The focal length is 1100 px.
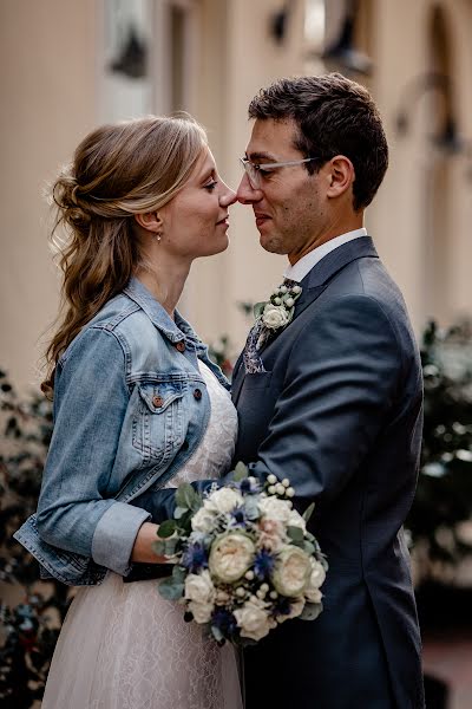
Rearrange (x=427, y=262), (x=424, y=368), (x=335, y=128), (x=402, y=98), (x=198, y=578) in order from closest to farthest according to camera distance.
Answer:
(x=198, y=578), (x=335, y=128), (x=424, y=368), (x=402, y=98), (x=427, y=262)

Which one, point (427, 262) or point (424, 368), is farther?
point (427, 262)

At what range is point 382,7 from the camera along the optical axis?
348 inches

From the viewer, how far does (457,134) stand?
10.4 metres

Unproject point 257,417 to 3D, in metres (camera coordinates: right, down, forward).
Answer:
(0.06, 0.16, 2.78)

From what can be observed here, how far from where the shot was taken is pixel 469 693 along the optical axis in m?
5.74

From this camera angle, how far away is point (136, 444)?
2.65 m

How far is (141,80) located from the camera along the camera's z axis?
5.93 metres

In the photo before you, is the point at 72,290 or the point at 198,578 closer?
the point at 198,578

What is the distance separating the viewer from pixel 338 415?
249 centimetres

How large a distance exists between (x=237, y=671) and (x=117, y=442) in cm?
68

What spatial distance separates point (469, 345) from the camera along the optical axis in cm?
595

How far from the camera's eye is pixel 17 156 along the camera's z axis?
488 cm

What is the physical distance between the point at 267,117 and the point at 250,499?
104 cm

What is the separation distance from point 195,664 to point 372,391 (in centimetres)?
81

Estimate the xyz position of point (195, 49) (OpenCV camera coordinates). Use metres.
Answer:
(-0.25, -1.86, 6.70)

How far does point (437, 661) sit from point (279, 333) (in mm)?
4365

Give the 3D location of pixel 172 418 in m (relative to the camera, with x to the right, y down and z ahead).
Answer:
(-0.16, 0.16, 2.72)

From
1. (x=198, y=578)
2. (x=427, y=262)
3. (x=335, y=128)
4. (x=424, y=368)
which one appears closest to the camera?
(x=198, y=578)

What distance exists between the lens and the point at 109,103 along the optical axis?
5781mm

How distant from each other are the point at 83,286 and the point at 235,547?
3.02 ft

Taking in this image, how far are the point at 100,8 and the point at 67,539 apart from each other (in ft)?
11.7

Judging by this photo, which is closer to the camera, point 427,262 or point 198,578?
point 198,578
